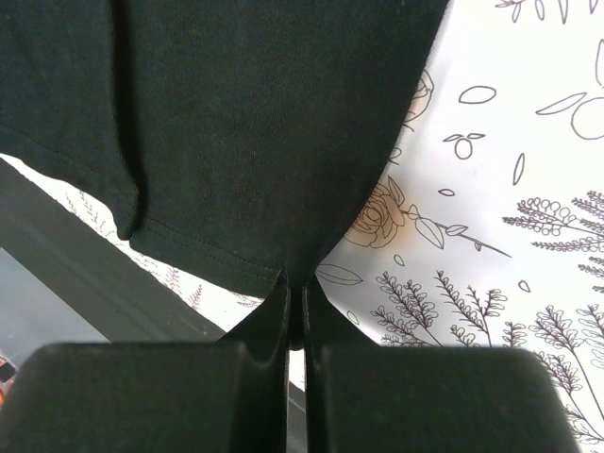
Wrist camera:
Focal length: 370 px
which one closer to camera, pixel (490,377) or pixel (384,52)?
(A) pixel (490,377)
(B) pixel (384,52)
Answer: A
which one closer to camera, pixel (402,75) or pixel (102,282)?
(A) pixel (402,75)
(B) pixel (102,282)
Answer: A
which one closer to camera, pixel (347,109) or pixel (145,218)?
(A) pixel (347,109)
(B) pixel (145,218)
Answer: A
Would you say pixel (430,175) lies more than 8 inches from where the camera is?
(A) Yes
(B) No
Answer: B
